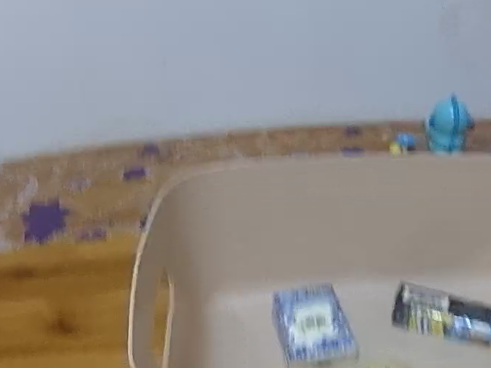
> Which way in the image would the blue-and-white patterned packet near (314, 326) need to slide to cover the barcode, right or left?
right
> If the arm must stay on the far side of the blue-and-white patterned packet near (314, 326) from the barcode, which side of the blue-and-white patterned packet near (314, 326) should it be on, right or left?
left
